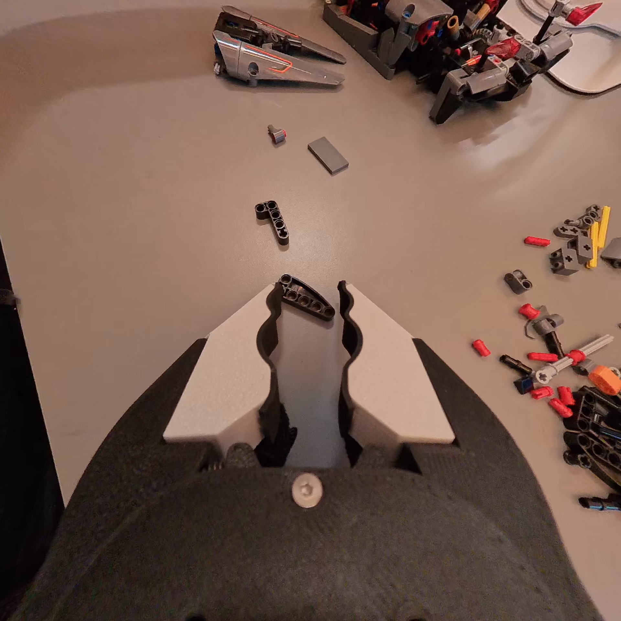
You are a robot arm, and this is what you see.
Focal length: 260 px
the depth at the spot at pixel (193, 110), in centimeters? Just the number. 21
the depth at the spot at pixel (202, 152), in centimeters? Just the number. 20
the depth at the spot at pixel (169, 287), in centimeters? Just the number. 16
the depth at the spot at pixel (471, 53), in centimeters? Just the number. 21
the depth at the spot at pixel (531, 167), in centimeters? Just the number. 21
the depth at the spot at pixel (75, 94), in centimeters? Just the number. 21
